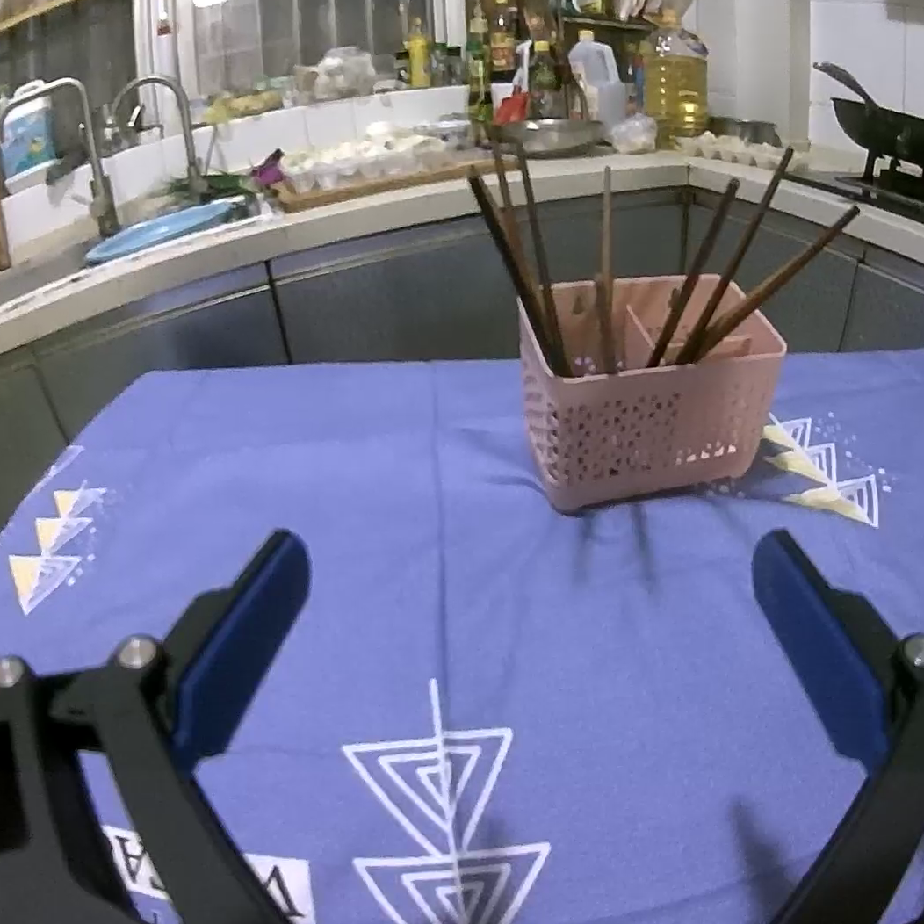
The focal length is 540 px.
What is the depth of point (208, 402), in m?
0.468
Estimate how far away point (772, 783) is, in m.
0.189
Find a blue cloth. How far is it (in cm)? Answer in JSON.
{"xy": [523, 731], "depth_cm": 22.4}
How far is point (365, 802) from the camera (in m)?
0.188
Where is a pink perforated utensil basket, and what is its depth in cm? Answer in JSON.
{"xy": [640, 429], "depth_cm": 32.1}
